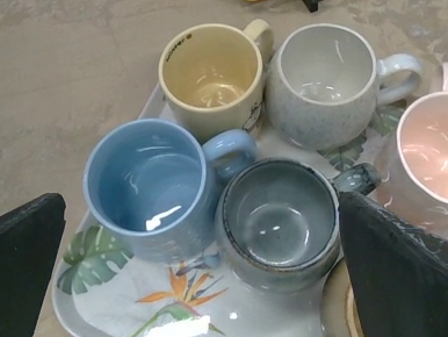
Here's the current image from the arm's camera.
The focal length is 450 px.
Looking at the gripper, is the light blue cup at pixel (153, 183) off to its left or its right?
The answer is left.
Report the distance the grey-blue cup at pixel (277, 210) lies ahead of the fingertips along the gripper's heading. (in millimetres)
Still 123 millimetres.
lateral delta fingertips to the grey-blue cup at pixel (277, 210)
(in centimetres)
For the grey-blue cup at pixel (277, 210): 5.3 centimetres right.
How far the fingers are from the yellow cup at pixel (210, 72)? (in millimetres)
Around 265 millimetres to the yellow cup at pixel (210, 72).
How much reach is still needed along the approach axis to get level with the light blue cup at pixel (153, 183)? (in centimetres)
Still 15.3 centimetres.
